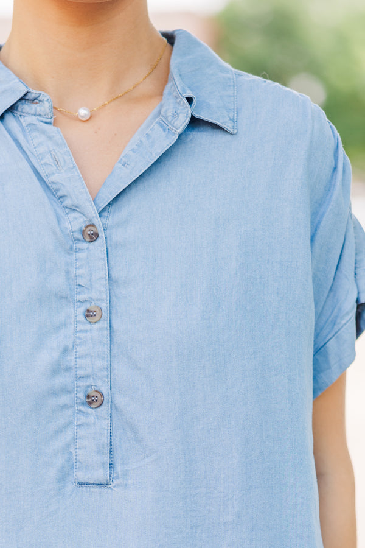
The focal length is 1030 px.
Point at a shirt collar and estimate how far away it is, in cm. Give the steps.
Position in the image: (203, 80)
Endpoints: (174, 31), (236, 132)
Apparent size = √((236 − 174)² + (132 − 31)²) = 119 px
Actual size ≈ 7.9 cm
Depth = focal length × actual size / apparent size = 1030 × 7.9 / 119 = 68.4 cm
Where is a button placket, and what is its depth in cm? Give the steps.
Position in the image: (93, 358)
Endpoints: (93, 484), (97, 214)
Apparent size = √((97 − 93)² + (484 − 214)²) = 270 px
Actual size ≈ 16.3 cm
Depth = focal length × actual size / apparent size = 1030 × 16.3 / 270 = 62.2 cm
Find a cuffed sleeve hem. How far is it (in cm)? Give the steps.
Position in the image: (334, 357)
Endpoints: (313, 399), (364, 310)
Apparent size = √((364 − 313)² + (399 − 310)²) = 103 px
Actual size ≈ 6.8 cm
Depth = focal length × actual size / apparent size = 1030 × 6.8 / 103 = 68.0 cm
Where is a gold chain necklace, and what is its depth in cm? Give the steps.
Position in the image: (87, 112)
Endpoints: (73, 115), (166, 44)
Apparent size = √((166 − 73)² + (115 − 44)²) = 117 px
Actual size ≈ 7.8 cm
Depth = focal length × actual size / apparent size = 1030 × 7.8 / 117 = 68.7 cm
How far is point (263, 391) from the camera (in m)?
0.64
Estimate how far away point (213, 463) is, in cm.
62.8
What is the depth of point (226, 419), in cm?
62.9
